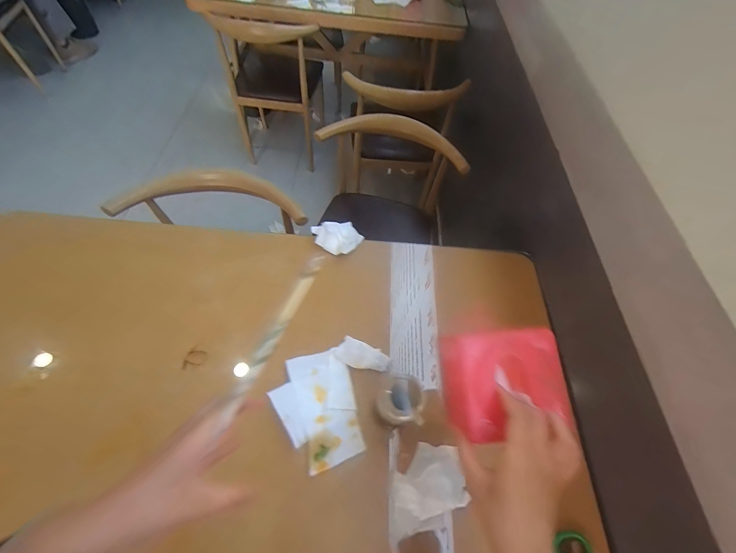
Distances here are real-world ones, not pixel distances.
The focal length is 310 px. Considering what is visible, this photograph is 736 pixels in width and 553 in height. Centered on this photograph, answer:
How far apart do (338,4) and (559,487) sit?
1.676 metres

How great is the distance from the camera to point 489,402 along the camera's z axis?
321 mm

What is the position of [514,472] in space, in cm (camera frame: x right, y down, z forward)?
(12.9, 17.4, 27.8)

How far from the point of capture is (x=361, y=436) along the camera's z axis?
19.92 inches

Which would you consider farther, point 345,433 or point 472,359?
point 345,433

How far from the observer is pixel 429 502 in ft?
1.482

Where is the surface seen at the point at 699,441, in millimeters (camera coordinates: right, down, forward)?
(375, 186, 355)

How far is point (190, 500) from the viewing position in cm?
25.8

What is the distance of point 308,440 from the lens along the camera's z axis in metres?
0.488

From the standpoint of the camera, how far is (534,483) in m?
0.270

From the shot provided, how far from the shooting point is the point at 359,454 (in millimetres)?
494

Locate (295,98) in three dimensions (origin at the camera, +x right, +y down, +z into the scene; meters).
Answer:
(-0.335, -0.820, 1.444)

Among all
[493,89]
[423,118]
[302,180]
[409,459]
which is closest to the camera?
[409,459]

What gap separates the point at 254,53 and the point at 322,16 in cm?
46.9

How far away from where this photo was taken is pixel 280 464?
463 mm

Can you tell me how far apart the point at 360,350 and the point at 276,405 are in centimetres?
16.0

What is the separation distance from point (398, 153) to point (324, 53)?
2.299ft

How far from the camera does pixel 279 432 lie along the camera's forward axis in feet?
1.559

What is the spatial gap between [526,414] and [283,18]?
5.226 feet

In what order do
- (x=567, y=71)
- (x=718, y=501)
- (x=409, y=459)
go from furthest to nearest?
(x=567, y=71), (x=409, y=459), (x=718, y=501)

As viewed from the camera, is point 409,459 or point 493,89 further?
point 493,89

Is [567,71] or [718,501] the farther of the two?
[567,71]

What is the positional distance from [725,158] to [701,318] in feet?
1.202
